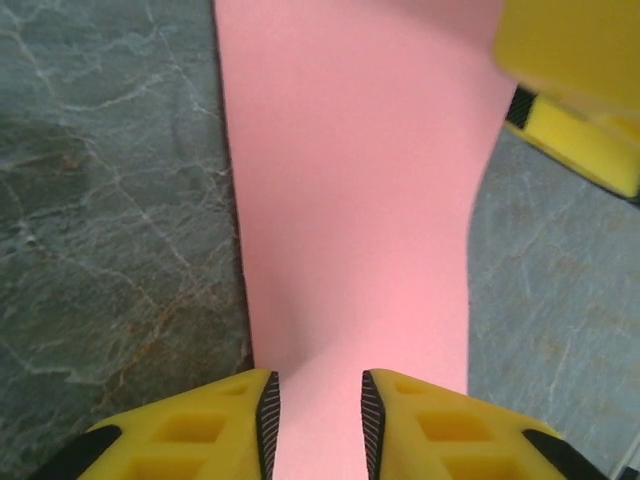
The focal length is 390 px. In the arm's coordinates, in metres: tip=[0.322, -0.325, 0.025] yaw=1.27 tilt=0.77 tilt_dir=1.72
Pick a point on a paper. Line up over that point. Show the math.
Paper: pixel (367, 105)
Going straight down, the gripper lands at: (290, 369)
Offset right in the image: about 0.028 m
Offset up in the image: about 0.069 m
Image right, in the arm's axes = (cos(yaw), sin(yaw)) = (cos(1.27), sin(1.27)) = (0.296, 0.955)
Image up, in the arm's axes = (-sin(yaw), cos(yaw)) = (-0.955, 0.296)
Move = offset right * image right + offset up * image up = 0.028 * (0.296, 0.955) + 0.069 * (-0.955, 0.296) = (-0.058, 0.047) m
New position = tip + move = (0.322, -0.325) + (-0.058, 0.047) = (0.264, -0.278) m
Distance to move = sqrt((-0.058)^2 + 0.047^2) = 0.075 m
Already lined up (within 0.02 m)? 0.075 >= 0.02, so no
